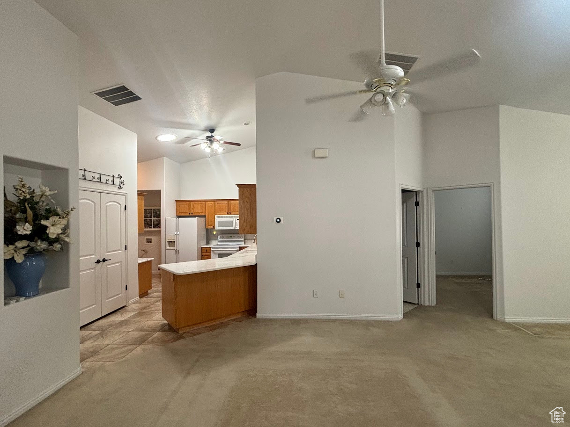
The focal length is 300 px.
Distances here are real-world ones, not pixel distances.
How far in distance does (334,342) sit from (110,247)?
146 inches

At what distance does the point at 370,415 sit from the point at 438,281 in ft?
18.3

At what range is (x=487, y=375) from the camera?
2812 millimetres

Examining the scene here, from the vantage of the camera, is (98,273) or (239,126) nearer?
(98,273)

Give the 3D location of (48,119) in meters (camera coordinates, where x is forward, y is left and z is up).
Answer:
(2.62, 2.04, 0.81)

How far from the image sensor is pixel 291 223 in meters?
4.44

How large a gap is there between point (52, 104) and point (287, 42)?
8.14 ft

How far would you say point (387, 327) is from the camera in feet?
13.3

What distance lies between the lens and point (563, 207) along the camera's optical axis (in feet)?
13.9

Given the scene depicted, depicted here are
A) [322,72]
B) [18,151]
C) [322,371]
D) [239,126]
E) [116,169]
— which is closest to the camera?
[18,151]

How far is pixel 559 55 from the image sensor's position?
312 cm

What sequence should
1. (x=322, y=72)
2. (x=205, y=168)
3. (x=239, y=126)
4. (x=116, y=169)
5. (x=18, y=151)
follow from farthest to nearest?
(x=205, y=168)
(x=239, y=126)
(x=116, y=169)
(x=322, y=72)
(x=18, y=151)

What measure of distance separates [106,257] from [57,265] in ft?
6.65

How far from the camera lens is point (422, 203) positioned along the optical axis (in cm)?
513

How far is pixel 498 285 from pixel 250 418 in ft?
13.2

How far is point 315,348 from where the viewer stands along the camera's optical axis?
342cm

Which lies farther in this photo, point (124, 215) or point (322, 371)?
point (124, 215)

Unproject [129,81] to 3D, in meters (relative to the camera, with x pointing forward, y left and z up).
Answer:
(3.81, 1.94, 1.65)

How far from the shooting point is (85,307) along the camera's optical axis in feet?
14.1

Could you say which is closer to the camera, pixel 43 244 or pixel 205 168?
pixel 43 244

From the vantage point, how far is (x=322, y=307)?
14.4 ft

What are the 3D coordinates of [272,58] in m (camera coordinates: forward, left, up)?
(3.93, 0.16, 2.00)

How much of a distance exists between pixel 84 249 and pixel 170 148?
3496 mm
